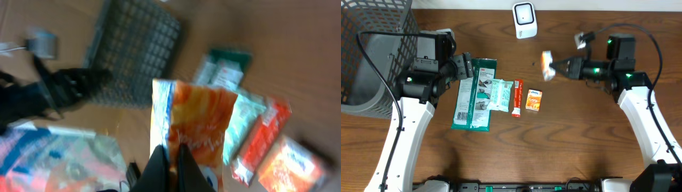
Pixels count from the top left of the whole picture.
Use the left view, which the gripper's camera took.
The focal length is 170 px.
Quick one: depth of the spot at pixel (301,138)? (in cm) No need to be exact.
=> About 26 cm.
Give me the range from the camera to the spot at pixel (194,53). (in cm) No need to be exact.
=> The camera is 55 cm from the spot at pixel (194,53).
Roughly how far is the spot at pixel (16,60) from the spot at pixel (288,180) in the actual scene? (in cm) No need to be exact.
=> Roughly 100 cm.
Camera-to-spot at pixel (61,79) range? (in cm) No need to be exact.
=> Somewhere near 26 cm.
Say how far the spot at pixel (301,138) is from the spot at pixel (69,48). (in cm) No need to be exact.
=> It comes to 91 cm.
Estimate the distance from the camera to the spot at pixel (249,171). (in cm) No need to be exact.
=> Roughly 30 cm.
